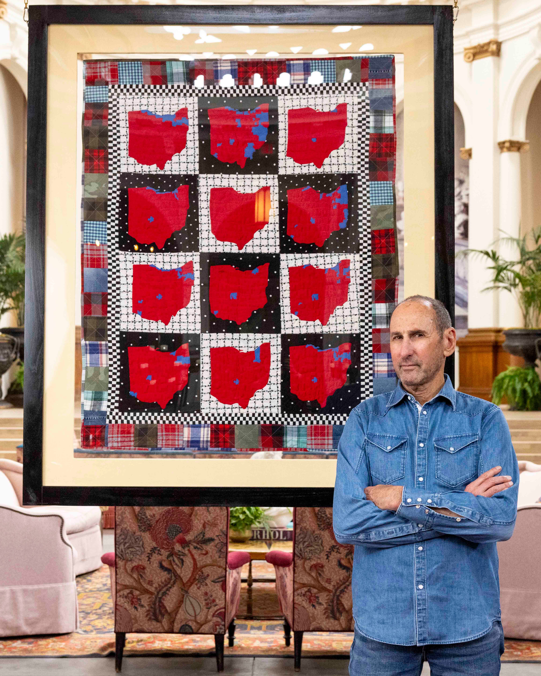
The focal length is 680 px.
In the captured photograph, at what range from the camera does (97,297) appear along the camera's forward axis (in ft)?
7.55

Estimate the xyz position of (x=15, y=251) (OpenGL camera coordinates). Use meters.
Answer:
(-3.18, 1.08, -8.54)

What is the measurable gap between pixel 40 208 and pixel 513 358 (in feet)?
27.9

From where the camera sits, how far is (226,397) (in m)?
2.28

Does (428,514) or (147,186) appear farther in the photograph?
(147,186)

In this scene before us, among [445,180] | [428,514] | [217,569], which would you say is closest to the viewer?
[428,514]

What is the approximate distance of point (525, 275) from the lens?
922 centimetres

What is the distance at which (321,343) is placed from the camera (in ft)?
7.52

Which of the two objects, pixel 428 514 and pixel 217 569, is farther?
pixel 217 569

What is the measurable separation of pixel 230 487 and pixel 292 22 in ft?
5.03

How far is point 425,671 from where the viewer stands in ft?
10.9

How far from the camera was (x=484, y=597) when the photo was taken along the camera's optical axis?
5.34 feet

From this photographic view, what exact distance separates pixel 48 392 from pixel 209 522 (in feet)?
4.26

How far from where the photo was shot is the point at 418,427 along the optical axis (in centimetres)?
171

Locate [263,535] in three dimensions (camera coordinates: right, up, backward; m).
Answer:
(-0.05, -1.31, -4.55)

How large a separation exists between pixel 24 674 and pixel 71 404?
176cm

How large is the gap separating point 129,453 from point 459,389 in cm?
842

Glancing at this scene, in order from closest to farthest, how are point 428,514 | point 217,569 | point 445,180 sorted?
point 428,514 → point 445,180 → point 217,569

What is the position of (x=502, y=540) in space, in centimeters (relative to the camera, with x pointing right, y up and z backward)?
(60, -53, -178)

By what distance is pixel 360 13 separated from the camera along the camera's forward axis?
2248 millimetres

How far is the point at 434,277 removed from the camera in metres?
2.25

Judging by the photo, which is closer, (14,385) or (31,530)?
(31,530)

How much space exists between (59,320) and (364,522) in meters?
1.22
